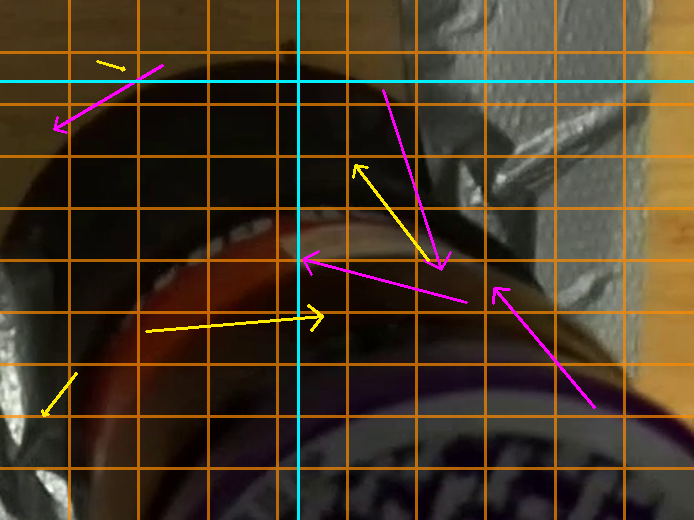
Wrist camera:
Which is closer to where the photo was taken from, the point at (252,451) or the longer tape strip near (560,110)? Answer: the point at (252,451)
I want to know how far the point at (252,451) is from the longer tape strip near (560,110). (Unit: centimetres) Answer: 15.0cm
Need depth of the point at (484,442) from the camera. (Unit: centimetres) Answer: 12.1cm
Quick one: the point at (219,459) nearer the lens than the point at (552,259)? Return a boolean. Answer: true
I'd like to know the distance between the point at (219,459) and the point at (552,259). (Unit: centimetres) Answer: 15.0cm
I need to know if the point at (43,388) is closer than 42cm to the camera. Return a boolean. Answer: true
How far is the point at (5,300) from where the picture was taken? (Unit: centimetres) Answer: 23.2cm
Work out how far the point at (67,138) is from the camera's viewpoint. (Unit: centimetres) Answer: 22.9cm
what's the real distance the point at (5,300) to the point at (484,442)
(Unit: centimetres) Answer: 13.7cm
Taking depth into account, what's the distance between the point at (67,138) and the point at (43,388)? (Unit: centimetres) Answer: 4.9cm
